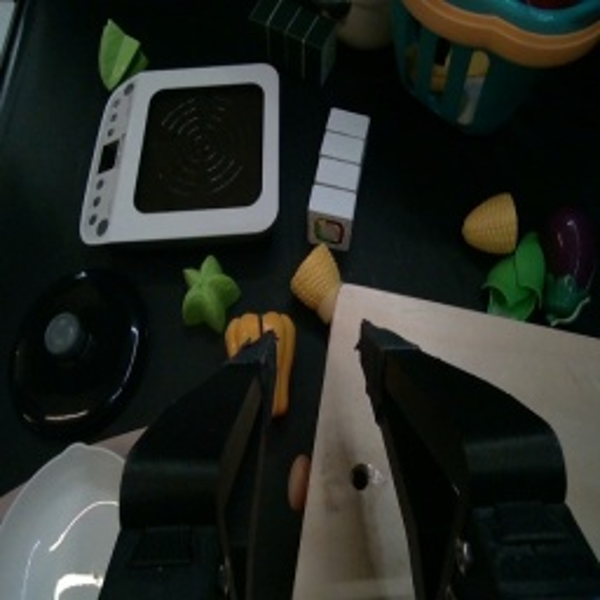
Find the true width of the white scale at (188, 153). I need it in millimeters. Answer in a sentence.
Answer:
The breadth of the white scale at (188, 153) is about 177 millimeters.
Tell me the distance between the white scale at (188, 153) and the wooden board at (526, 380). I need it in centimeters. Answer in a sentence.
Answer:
Measured in 3D, the distance from the white scale at (188, 153) to the wooden board at (526, 380) is 29.1 centimeters.
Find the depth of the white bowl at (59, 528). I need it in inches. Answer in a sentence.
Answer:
The distance from the camera to the white bowl at (59, 528) is 9.9 inches.
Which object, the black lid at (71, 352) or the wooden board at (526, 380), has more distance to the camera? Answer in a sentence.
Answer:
As for the black lid at (71, 352) and the wooden board at (526, 380), the farther away is the black lid.
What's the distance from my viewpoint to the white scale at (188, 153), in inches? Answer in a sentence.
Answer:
The white scale at (188, 153) has a depth from the camera of 13.0 inches.
